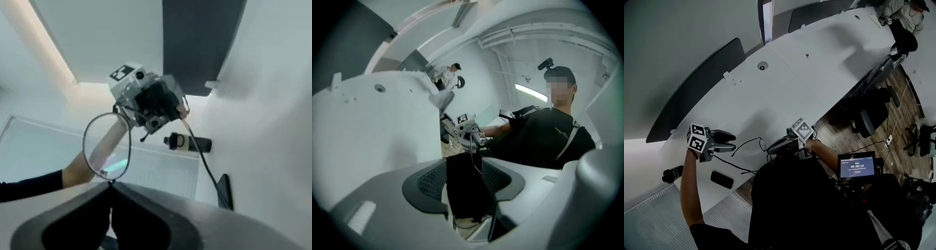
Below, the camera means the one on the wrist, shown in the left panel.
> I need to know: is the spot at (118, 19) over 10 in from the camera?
yep
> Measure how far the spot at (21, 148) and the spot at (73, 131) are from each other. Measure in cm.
51.1 cm
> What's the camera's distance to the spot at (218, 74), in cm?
65.4 cm
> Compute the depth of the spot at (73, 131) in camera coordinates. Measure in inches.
41.2 in
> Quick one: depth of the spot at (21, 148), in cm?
98.9 cm
